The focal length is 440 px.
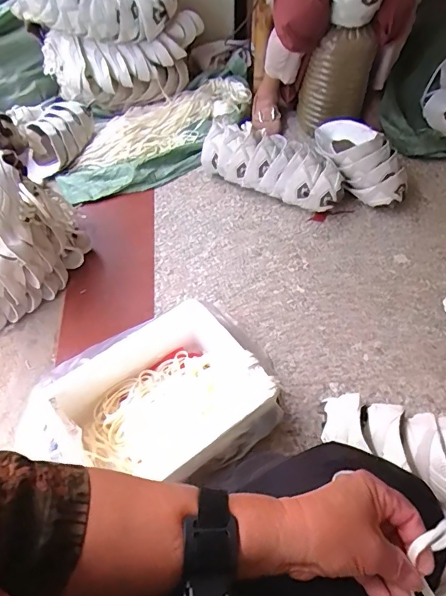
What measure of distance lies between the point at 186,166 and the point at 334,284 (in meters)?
0.564

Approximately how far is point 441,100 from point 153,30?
90.4cm

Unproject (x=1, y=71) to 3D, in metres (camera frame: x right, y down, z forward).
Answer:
(-0.703, -0.716, 1.407)

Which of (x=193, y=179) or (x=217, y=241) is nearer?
(x=217, y=241)

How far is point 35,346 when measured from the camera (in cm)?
102.4

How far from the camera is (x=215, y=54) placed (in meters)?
1.458

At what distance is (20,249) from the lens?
0.899 metres

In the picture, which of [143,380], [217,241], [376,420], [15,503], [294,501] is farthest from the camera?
[217,241]

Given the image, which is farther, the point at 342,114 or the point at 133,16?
the point at 342,114

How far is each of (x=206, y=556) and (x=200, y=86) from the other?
1.418 m

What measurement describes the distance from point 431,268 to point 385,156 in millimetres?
309

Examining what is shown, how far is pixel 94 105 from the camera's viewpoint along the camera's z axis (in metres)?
1.363

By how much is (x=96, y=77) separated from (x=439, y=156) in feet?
3.397

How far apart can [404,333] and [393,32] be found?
784 millimetres

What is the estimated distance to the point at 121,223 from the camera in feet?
3.930

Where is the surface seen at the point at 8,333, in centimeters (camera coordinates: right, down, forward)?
(-50.9, 8.4, 105.6)

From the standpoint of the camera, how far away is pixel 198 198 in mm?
1269

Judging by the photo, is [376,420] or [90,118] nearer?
[376,420]

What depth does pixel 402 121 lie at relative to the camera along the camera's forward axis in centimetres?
133.6

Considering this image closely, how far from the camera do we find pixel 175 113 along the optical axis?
4.488 feet

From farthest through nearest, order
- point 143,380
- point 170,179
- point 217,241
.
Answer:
point 170,179 → point 217,241 → point 143,380

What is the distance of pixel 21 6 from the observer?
1.157 meters

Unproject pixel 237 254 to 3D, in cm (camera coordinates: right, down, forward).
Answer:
(3.7, -11.1, 114.4)
